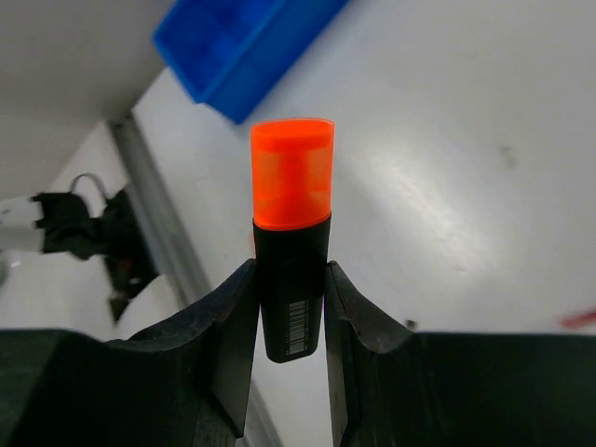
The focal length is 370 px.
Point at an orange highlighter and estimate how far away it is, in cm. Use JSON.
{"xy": [291, 149], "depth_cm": 10.3}
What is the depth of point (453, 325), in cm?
35.1
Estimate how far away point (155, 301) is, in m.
0.562
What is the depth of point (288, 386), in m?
0.429
